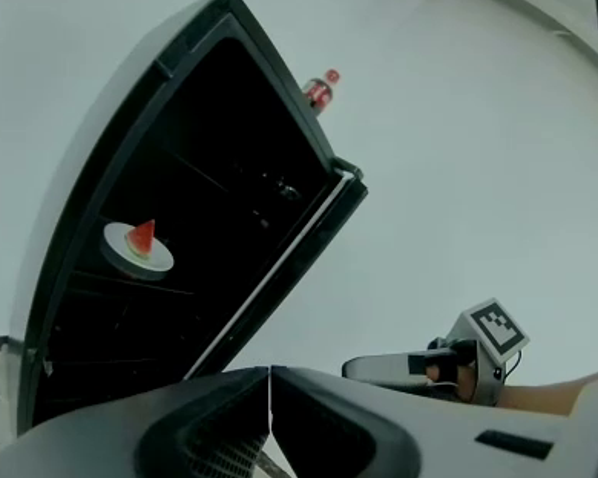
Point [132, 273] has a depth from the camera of 36.1 cm.
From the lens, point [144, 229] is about 39.6 cm away.
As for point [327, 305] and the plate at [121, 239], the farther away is point [327, 305].
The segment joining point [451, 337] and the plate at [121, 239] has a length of 55.5 cm.
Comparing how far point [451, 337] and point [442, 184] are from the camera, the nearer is point [451, 337].
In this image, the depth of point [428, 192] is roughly 78.0 cm.
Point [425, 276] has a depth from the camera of 75.6 cm.
